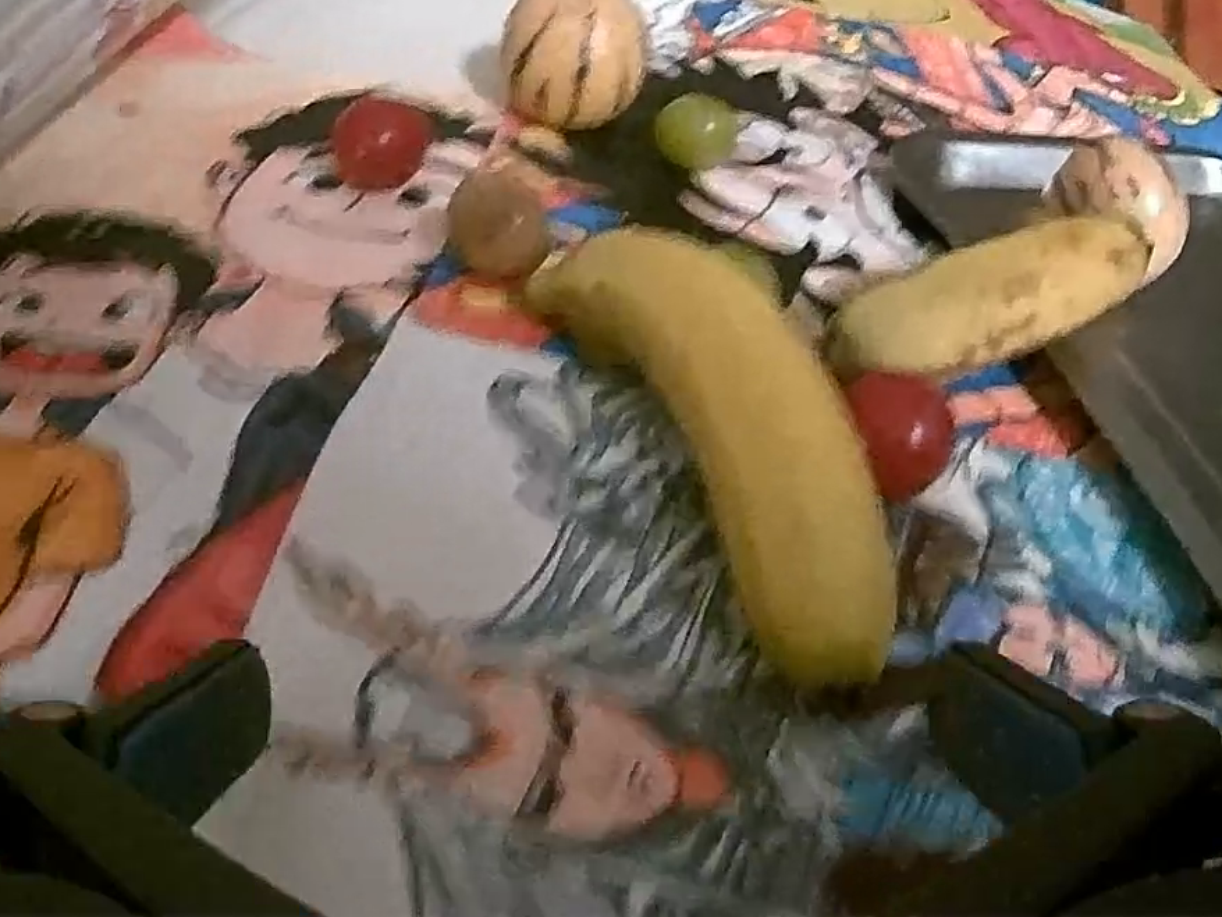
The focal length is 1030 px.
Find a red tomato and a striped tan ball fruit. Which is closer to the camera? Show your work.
Red tomato: pixel (902, 418), depth ≈ 21.7 cm
Striped tan ball fruit: pixel (569, 35), depth ≈ 32.2 cm
Compare the depths: 21.7 < 32.2
Answer: red tomato
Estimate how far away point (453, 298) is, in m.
0.260
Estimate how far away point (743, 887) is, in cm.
15.2
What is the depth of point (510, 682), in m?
0.177
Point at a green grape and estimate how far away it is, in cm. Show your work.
Location: (693, 128)
Edge pixels: (654, 122), (737, 142)
Apparent size = sqrt((737 - 654)^2 + (142 - 122)^2) = 85 px
True size ≈ 2.8 cm
Depth = focal length * true size / apparent size = 1030 * 2.8 / 85 = 33.9 cm
